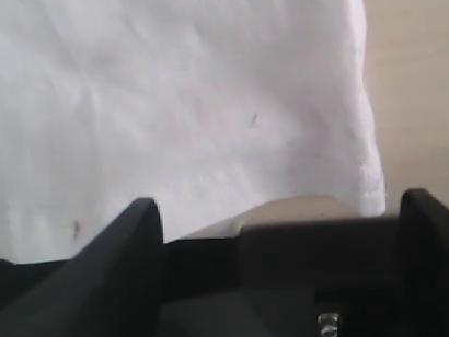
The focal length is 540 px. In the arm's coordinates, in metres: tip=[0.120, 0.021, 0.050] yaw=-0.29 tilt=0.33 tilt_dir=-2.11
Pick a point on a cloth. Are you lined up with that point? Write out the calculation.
Cloth: pixel (146, 13)
Spot straight below the gripper: (297, 88)
Error right in the image ≈ -0.044 m
Error up in the image ≈ 0.021 m
Image right, in the arm's axes = (cos(yaw), sin(yaw)) = (cos(-0.29), sin(-0.29)) = (0.958, -0.286)
Image up, in the arm's axes = (-sin(yaw), cos(yaw)) = (0.286, 0.958)
Move = error right · image right + error up · image up = -0.044 · (0.958, -0.286) + 0.021 · (0.286, 0.958) = (-0.036, 0.033) m
New position = tip + move = (0.120, 0.021) + (-0.036, 0.033) = (0.084, 0.054) m
Length of the move = √((-0.036)² + 0.033²) = 0.049 m
Lined up (within 0.02 m)? 0.049 ≥ 0.02, so no
